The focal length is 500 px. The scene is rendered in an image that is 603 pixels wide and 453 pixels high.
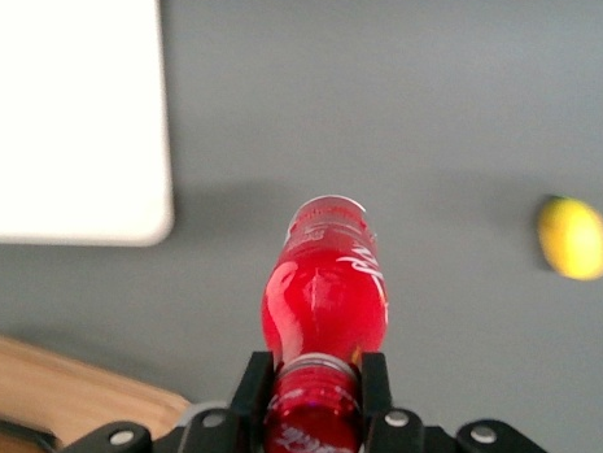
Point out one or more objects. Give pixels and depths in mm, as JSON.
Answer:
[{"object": "tray", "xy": [39, 79], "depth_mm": 436}, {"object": "coke bottle", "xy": [324, 293], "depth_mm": 162}]

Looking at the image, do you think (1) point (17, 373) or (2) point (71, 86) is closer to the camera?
(2) point (71, 86)

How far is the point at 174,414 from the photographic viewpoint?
553 millimetres

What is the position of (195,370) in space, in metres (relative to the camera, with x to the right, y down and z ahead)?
(-0.114, 0.156, 0.559)

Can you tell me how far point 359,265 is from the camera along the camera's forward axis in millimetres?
175

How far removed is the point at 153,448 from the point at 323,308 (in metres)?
0.07

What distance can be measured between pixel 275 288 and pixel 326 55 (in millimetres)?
308

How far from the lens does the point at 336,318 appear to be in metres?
0.16

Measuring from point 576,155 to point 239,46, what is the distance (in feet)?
1.10

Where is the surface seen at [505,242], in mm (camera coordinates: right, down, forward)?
(210, 16, 501)

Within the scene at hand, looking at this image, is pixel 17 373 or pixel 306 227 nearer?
pixel 306 227

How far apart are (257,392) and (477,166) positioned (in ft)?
1.30

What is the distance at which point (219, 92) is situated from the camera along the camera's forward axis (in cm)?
44.2

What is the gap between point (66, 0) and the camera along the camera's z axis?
1.350ft

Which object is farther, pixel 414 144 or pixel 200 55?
pixel 414 144

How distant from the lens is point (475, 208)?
486 mm

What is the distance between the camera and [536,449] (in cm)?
9.6

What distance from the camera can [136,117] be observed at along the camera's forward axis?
0.45m
